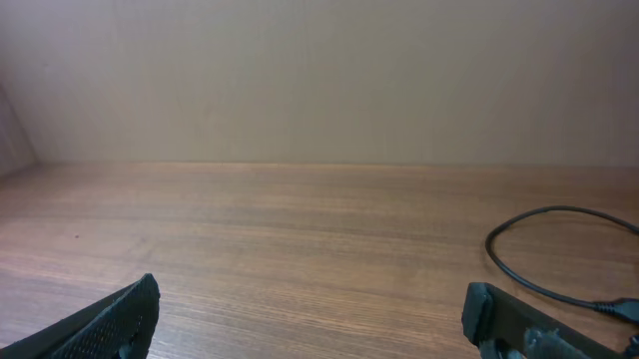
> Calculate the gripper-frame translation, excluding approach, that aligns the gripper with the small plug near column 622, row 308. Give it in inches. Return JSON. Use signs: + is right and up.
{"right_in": 10.3, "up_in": -5.7}
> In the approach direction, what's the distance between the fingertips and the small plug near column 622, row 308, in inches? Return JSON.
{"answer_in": 5.3}
